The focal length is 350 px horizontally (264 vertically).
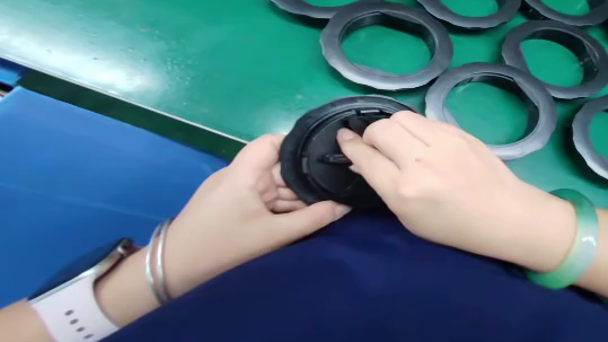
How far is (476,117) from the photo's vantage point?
0.294m

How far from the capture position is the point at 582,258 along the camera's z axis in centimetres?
19.3

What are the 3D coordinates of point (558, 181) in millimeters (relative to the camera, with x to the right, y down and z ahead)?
(225, 23, 286)

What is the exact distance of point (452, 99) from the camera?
0.295m

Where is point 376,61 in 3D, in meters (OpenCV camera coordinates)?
(0.061, -0.132, 0.315)

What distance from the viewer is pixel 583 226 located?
0.192 metres

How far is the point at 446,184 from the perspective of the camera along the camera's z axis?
196 millimetres

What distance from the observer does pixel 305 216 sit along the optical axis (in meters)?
0.269

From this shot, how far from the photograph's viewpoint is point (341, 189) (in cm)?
28.4

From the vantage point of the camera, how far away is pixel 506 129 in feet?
0.972

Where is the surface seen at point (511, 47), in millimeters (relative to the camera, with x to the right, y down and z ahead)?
(189, -149, 277)

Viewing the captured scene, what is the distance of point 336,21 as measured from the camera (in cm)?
29.6
